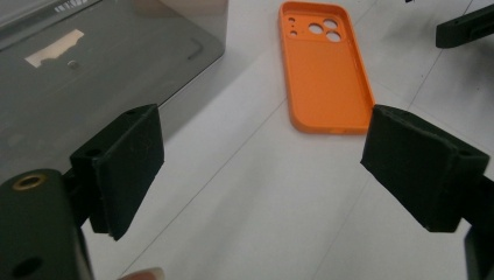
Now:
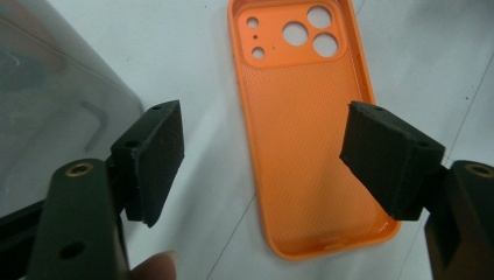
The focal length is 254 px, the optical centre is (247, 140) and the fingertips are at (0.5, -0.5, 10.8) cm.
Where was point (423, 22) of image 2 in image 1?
[393, 37]
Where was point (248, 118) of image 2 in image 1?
[286, 58]
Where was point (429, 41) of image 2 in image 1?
[397, 46]
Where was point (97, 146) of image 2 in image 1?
[196, 58]
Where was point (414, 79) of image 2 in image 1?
[388, 62]
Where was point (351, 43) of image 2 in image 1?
[348, 37]
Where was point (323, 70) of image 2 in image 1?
[331, 46]
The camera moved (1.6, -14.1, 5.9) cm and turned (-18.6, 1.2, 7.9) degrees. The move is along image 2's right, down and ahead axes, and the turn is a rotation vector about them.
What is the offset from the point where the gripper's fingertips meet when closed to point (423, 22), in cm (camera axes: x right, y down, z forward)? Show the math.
Match in image 1: (393, 37)
Lens distortion: small
Corrected for the turn = (393, 37) rotated by (18.6, -1.2, -7.9) degrees = (394, -101)
Parallax in y = -101 − 22 = -123 px
Pixels from centre = -101 − 140 = -241 px
Depth = (focal length × move down − pixels from centre × move ahead) ÷ parallax = (254 × (-14.1) − (-241) × 5.9) ÷ (-123) = (-3581.4 − (-1421.9)) ÷ (-123) = -2159.5 ÷ (-123) = 17.6 cm
Right of the camera ≈ 12.4 cm
Down from the camera ≈ -8.2 cm
Offset = (right, down, depth) − fingertips = (12.4, -8.2, 17.6) − (0.5, -0.5, 10.8) = (11.9, -7.7, 6.8) cm
Would the fingertips close on that exact spot? no
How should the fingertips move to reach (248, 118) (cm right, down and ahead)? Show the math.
Match in image 1: (286, 58)
Lens distortion: small
Corrected for the turn = (286, 58) rotated by (18.6, -1.2, -7.9) degrees = (267, -53)
Parallax in y = -53 − 118 = -171 px
Pixels from centre = -53 − 140 = -193 px
Depth = (focal length × move down − pixels from centre × move ahead) ÷ parallax = (254 × (-14.1) − (-193) × 5.9) ÷ (-171) = (-3581.4 − (-1138.7)) ÷ (-171) = -2442.7 ÷ (-171) = 14.3 cm
Right of the camera = (x − centre x) × depth ÷ focal length = (248 − 247) × 14.3 ÷ 254 = 0.1 cm
Down from the camera = (y − centre y) × depth ÷ focal length = (118 − 140) × 14.3 ÷ 254 = -1.2 cm
Offset = (right, down, depth) − fingertips = (0.1, -1.2, 14.3) − (0.5, -0.5, 10.8) = (-0.4, -0.7, 3.5) cm
Would the fingertips close on that exact spot? no
